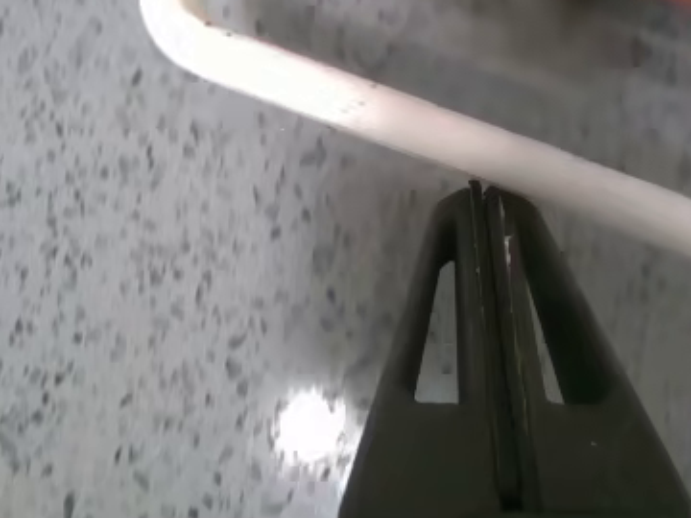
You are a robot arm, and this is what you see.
What's the z-distance of the spot at column 77, row 503 from the camera?
Options: 0.256 metres | 0.169 metres
0.169 metres

The white loop handle located at column 594, row 188 is it farther from camera than the spot at column 476, row 35?
Options: Yes | No
No

Would you say the spot at column 440, row 457 sits under 0.2 metres away from the camera?
Options: No | Yes
Yes

Give the depth of the spot at column 661, row 342 relative to the camera.
Options: 0.138 metres | 0.068 metres | 0.016 metres | 0.033 metres
0.138 metres

Let me know the depth of the spot at column 135, row 436.
Options: 0.165 metres | 0.058 metres | 0.097 metres
0.165 metres

Which one is closer up, the spot at column 373, row 244 or the spot at column 338, row 79?
Options: the spot at column 338, row 79 | the spot at column 373, row 244
the spot at column 338, row 79

